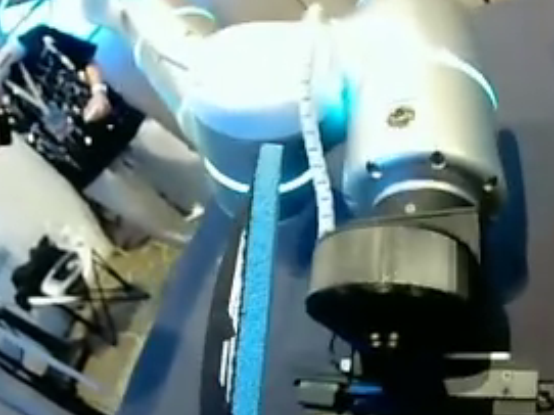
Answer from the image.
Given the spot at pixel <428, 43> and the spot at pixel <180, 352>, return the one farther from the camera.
the spot at pixel <180, 352>

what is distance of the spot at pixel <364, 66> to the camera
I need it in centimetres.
25.8 cm

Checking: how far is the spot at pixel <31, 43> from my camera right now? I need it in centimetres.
147.3 cm

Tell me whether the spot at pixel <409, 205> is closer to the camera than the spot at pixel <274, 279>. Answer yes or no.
yes

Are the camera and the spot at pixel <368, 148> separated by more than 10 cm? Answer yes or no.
yes

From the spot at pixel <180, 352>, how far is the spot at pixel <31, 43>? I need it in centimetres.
162.4 cm

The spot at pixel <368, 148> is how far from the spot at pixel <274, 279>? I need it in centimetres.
21.1 cm

